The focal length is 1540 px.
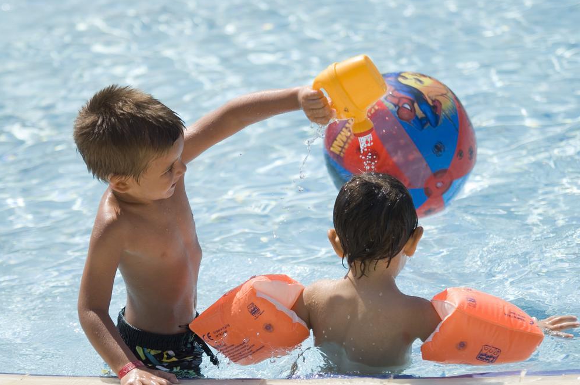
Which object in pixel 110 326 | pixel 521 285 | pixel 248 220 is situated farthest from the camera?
pixel 248 220

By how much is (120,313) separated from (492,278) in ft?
8.91

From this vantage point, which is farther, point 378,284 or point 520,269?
point 520,269

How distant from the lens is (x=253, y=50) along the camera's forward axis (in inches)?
644

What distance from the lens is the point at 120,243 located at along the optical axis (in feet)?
20.3

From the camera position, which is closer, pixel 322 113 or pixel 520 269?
pixel 322 113

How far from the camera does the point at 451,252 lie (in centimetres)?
968

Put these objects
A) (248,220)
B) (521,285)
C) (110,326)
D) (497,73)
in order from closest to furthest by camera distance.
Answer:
(110,326)
(521,285)
(248,220)
(497,73)

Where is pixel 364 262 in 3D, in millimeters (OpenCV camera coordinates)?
(290, 272, 5992)

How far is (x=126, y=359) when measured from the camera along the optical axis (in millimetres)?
5749

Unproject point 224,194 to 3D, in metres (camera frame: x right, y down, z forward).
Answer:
(-0.50, 0.01, 11.73)

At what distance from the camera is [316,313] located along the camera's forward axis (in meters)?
6.36

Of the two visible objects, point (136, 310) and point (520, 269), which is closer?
point (136, 310)

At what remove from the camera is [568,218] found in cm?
1001

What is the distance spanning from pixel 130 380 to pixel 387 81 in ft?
10.8

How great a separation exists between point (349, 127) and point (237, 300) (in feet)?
6.38

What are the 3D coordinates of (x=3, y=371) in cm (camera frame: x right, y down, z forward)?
(-147, 92, 790)

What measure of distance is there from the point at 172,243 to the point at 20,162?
6.53 meters

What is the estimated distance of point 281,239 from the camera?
1052 centimetres

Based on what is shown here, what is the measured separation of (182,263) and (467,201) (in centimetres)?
437

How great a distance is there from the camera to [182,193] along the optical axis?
22.8 feet

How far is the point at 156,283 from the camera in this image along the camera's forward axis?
6.62 m

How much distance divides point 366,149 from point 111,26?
33.8 feet
